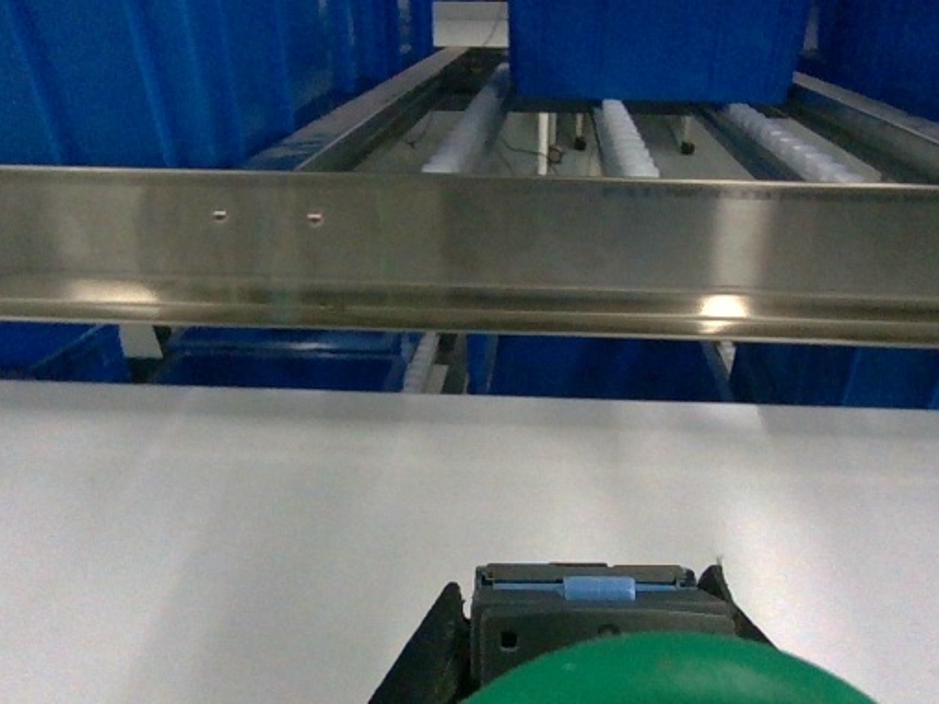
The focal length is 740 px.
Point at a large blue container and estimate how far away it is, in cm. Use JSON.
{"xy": [595, 39], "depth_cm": 83.4}
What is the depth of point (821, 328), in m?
0.46
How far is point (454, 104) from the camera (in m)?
0.93
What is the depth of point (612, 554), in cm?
44.0
